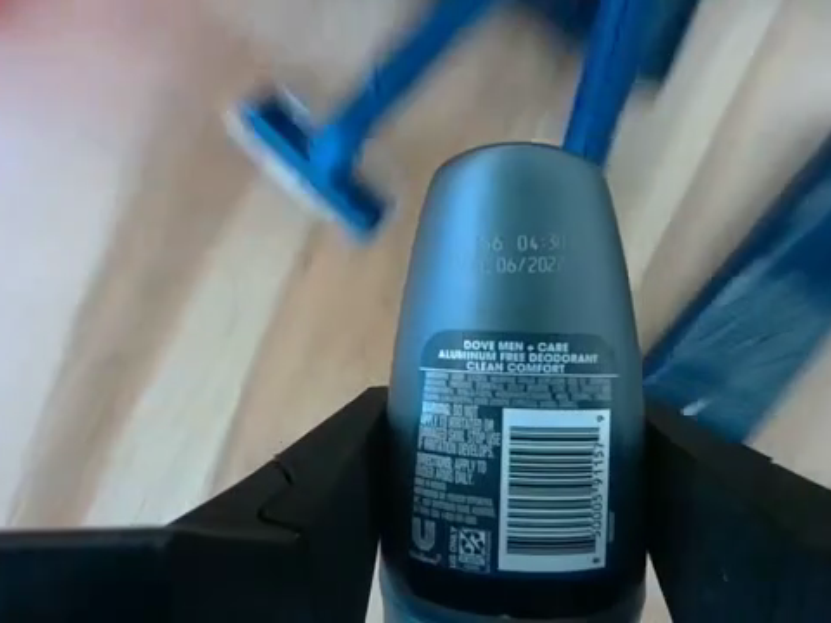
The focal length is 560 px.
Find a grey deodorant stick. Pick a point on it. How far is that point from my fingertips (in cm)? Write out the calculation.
Where the fingertips would meet: pixel (505, 417), depth ~ 11.0 cm
Grey deodorant stick: pixel (520, 374), depth ~ 8.2 cm
Forward = object depth - fingertip depth = 8.2 - 11.0 = -2.8 cm
Right of the fingertips ~ 0.0 cm
Down from the fingertips ~ -1.1 cm
Straight-line distance = sqrt(forward**2 + right**2 + down**2) = sqrt((-2.8)**2 + 0.0**2 + (-1.1)**2) = 3.0 cm
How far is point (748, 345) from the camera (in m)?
0.194
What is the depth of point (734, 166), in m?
0.189
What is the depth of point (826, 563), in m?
0.053
